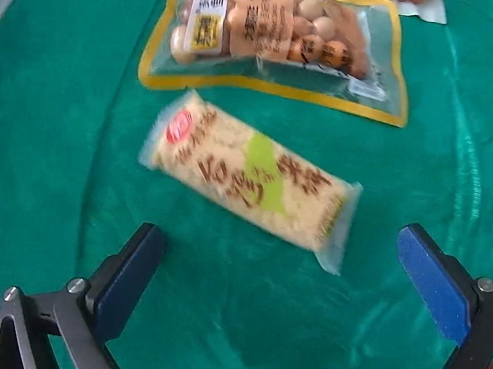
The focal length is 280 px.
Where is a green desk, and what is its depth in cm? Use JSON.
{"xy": [51, 88], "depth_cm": 12.2}
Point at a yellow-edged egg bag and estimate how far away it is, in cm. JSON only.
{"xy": [276, 39], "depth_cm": 13.2}
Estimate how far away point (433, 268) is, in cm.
7.7
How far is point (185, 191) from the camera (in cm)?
12.1
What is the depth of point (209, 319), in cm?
10.4
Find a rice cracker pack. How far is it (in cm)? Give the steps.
Location: (251, 180)
Endpoints: (237, 215), (279, 143)
Apparent span = sqrt((279 - 237)**2 + (215 - 143)**2) = 83 px
Real span ~ 3.7 cm
Distance from the camera = focal length * real span / apparent span = 280 * 3.7 / 83 = 12.5 cm
